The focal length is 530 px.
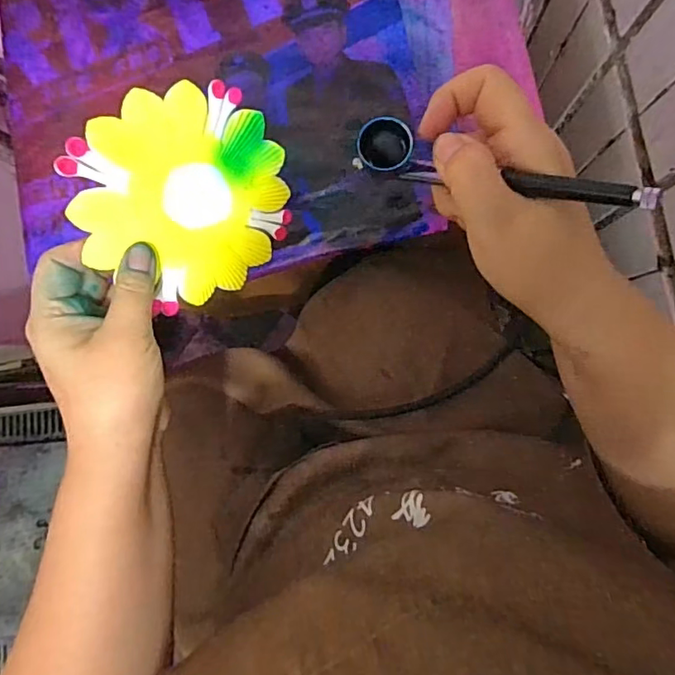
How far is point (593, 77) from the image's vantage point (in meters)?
0.491

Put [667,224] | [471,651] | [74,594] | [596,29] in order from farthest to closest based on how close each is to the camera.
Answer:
[596,29], [667,224], [74,594], [471,651]

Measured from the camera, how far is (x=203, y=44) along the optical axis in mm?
445

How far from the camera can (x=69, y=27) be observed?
0.457m

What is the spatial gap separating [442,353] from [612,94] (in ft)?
0.930

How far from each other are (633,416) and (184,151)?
274mm

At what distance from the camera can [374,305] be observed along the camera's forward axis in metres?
0.492

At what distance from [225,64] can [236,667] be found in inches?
16.80

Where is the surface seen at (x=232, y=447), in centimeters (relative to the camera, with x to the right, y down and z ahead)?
(-10.6, 10.9, 55.4)

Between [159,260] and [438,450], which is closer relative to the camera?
[159,260]

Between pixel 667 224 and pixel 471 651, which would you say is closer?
pixel 471 651

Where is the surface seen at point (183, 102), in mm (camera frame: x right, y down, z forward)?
(-85, -129, 287)

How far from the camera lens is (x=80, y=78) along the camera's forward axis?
45.1cm

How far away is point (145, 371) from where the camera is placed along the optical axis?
290mm

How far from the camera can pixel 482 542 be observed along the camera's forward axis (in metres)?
0.249

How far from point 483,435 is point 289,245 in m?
0.220

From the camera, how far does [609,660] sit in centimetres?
19.3

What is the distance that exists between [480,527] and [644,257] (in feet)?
1.088

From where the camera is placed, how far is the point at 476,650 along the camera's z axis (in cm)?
19.4

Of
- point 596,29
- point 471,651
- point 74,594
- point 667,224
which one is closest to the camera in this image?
point 471,651

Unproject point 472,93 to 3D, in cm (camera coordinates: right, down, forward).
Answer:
(5.9, -10.7, 22.5)

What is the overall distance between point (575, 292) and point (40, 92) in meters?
0.459
